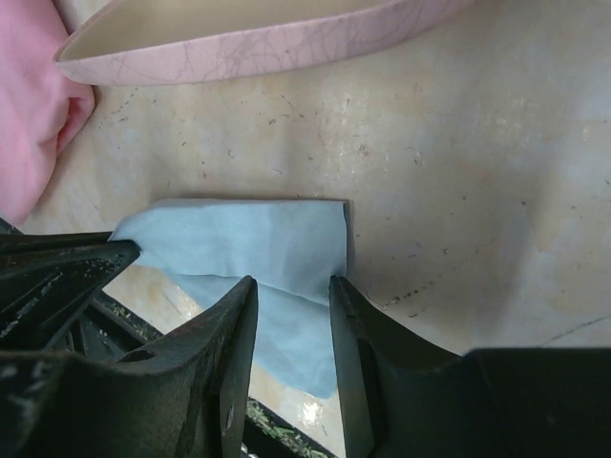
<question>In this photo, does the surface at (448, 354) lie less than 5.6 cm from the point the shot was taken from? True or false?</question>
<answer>false</answer>
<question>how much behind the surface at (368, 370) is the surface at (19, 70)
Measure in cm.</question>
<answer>14 cm</answer>
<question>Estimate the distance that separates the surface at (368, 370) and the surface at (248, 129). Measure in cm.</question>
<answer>12 cm</answer>
